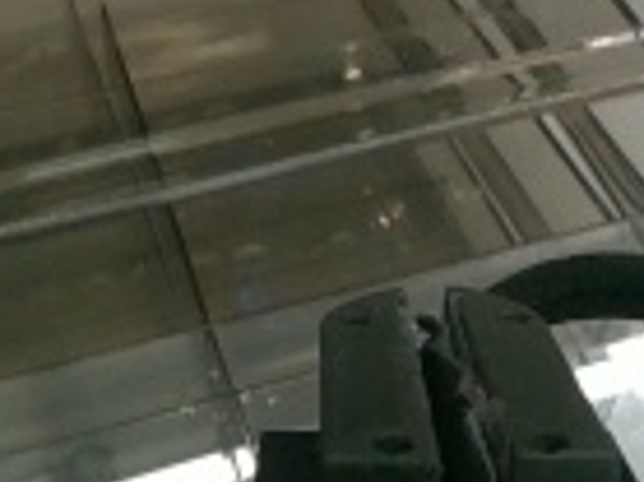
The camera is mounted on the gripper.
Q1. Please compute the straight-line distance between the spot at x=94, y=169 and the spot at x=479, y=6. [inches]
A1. Just about 4.0 in.

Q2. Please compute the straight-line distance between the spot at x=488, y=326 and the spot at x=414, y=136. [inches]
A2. Just about 1.5 in.

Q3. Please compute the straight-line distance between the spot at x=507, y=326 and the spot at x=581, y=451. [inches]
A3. Just about 1.0 in.

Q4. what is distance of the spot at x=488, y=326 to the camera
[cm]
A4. Approximately 10.0 cm.

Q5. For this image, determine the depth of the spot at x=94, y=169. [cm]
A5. Around 13.0 cm.

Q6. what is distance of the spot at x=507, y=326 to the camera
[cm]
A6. Depth: 10.0 cm.

